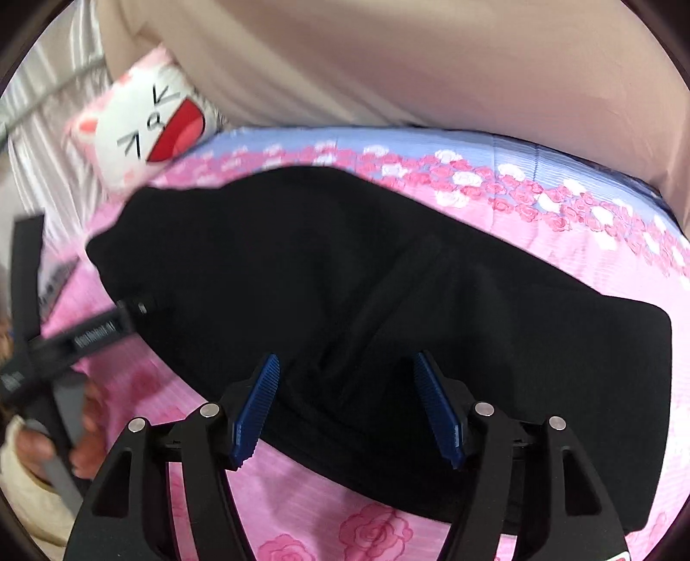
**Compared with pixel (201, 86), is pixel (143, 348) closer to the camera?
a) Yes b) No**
a) Yes

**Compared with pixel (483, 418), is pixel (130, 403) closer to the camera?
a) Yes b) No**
b) No

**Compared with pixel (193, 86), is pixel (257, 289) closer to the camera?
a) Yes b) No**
a) Yes

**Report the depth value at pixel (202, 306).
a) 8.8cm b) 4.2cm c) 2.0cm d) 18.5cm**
d) 18.5cm

